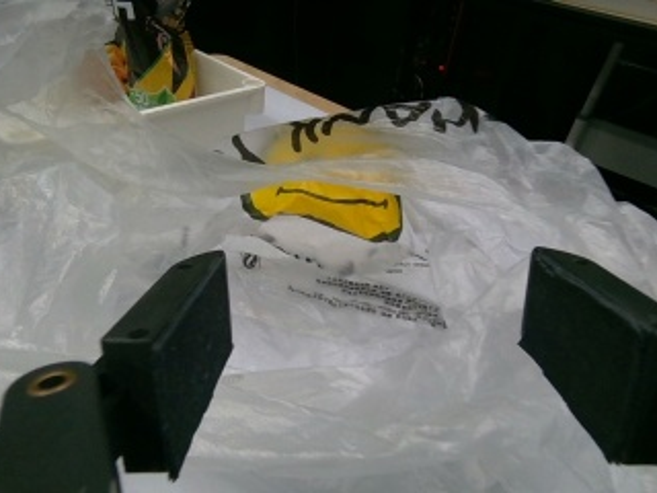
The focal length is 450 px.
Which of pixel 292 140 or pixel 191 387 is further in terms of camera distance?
pixel 292 140

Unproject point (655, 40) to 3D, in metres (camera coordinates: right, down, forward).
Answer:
(0.681, -0.429, 0.902)

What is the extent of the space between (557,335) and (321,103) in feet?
1.823

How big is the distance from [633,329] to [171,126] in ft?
1.049

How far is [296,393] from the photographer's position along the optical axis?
0.223 meters

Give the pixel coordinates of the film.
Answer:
(337,206)

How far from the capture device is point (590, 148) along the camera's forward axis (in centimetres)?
158.0

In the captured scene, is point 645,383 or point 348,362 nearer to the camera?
point 645,383

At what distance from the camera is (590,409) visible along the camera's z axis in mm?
78

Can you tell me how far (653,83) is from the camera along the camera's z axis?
1491mm

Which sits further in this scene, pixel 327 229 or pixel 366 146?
pixel 327 229

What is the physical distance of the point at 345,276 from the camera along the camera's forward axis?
0.892 ft

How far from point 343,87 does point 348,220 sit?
1.684 meters

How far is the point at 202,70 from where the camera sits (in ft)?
1.369

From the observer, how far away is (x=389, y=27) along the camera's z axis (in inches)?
63.42

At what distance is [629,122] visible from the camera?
5.267 feet

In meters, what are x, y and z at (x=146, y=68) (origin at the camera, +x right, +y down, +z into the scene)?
(-0.155, -0.152, 0.384)

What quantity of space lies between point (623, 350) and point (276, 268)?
0.745 feet
